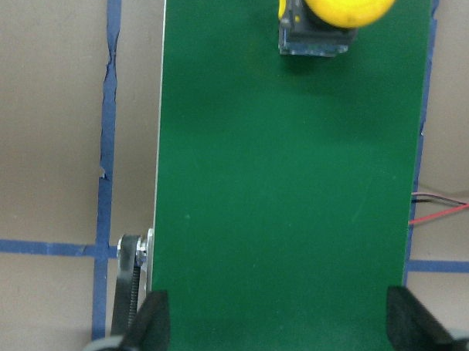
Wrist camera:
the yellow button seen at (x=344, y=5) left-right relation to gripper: right
